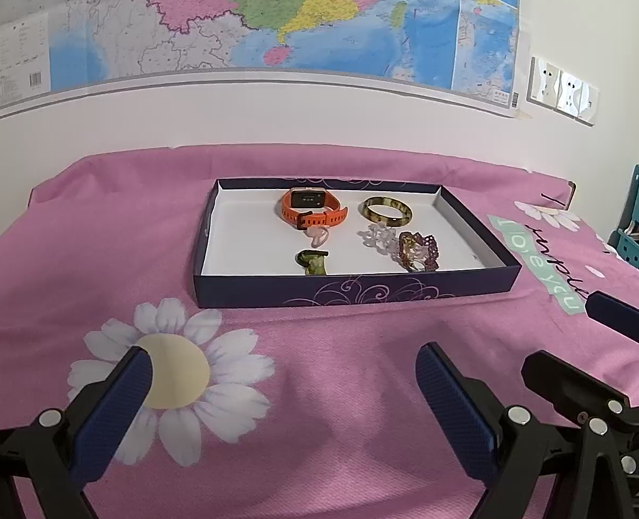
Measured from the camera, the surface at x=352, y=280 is 9.7 in away.
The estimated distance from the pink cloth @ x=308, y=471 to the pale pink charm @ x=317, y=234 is 9.1 in.
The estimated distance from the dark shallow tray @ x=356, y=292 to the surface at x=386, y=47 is 14.6 in.
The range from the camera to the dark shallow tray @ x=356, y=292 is 10.0 in.
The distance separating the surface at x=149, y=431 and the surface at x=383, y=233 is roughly 11.6 in.
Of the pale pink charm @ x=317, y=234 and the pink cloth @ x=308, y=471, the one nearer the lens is the pink cloth.
